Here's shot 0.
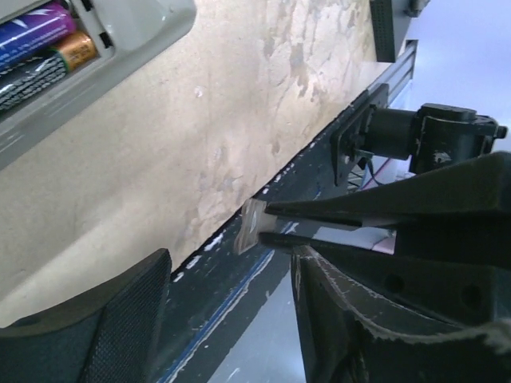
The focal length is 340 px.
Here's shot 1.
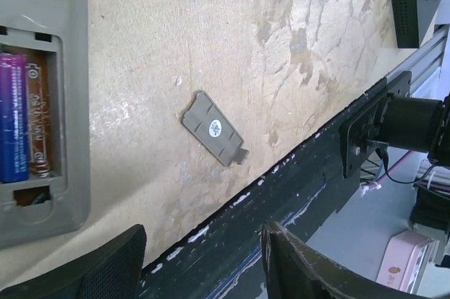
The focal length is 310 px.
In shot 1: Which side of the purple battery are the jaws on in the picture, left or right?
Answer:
right
